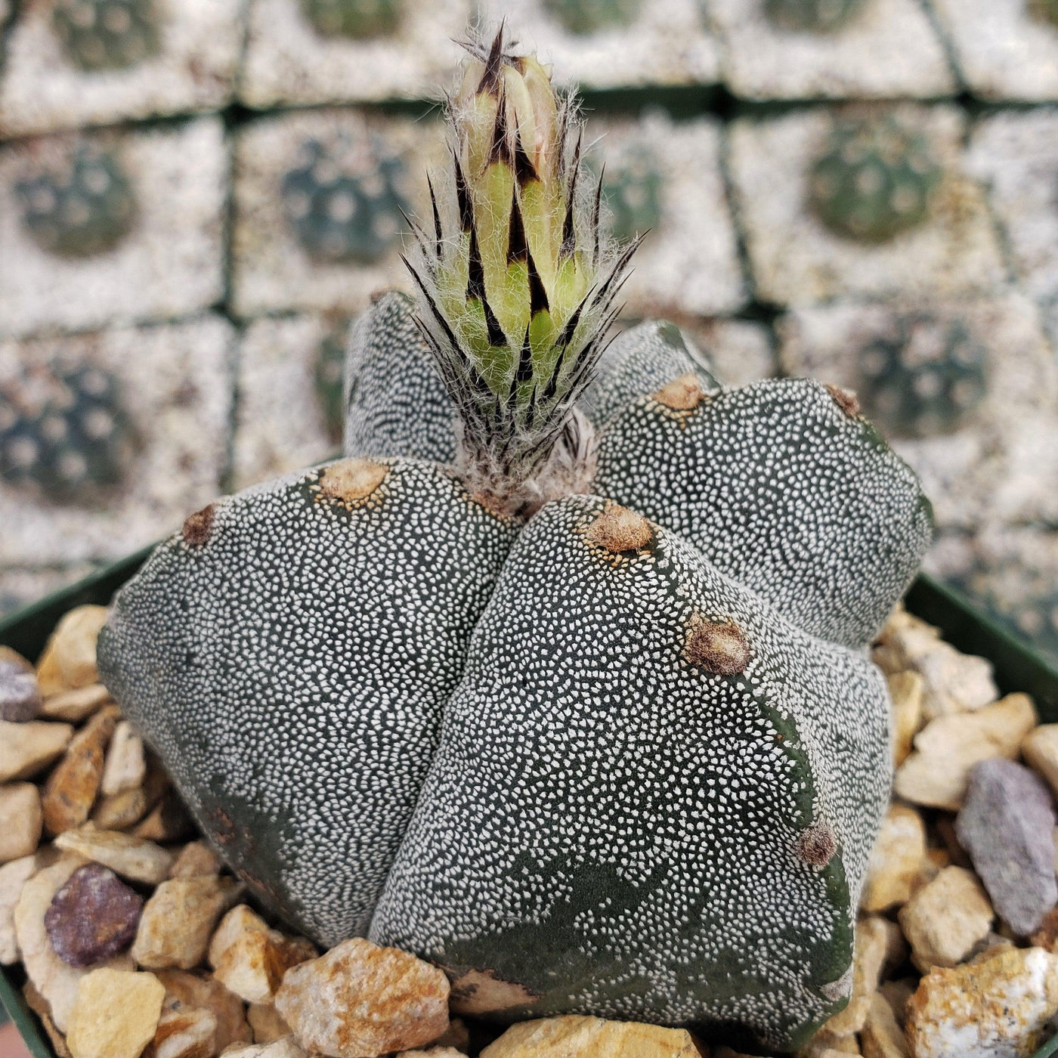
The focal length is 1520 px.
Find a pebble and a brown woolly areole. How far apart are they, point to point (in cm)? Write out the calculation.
Pebble: at (40, 947), depth ≈ 12.9 cm
Brown woolly areole: at (351, 481), depth ≈ 11.7 cm
Difference in the image plane ≈ 4.8 cm
Depth difference = 12.9 − 11.7 = 1.2 cm
Distance = √(difference in the image plane² + depth difference²) = √(4.8² + 1.2²) = 4.9 cm
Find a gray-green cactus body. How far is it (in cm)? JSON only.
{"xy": [306, 671], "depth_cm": 11.5}
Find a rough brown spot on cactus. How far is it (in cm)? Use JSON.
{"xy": [486, 992], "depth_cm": 11.7}
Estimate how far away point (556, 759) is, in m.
0.108
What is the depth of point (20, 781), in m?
0.142
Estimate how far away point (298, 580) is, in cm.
11.6
